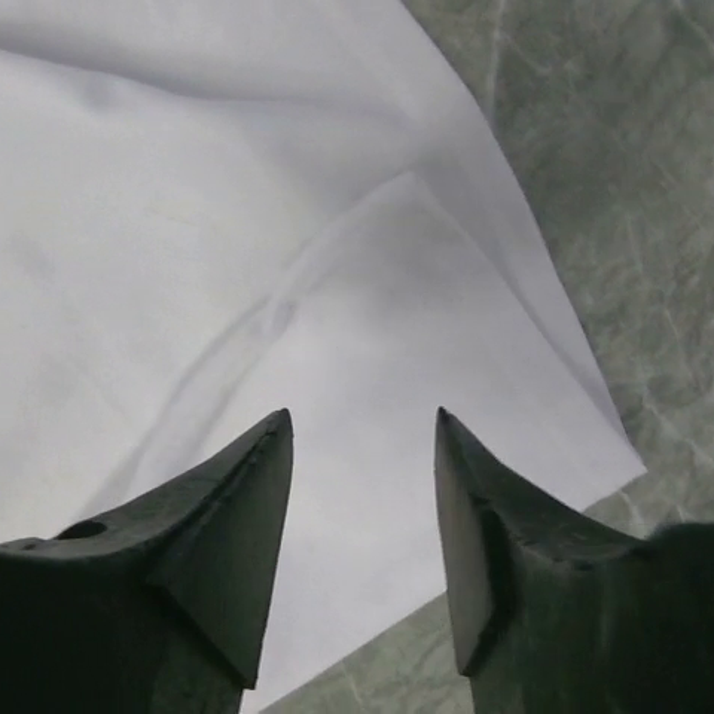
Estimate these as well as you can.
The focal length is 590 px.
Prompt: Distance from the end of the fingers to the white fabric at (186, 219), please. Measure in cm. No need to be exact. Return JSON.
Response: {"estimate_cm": 9}

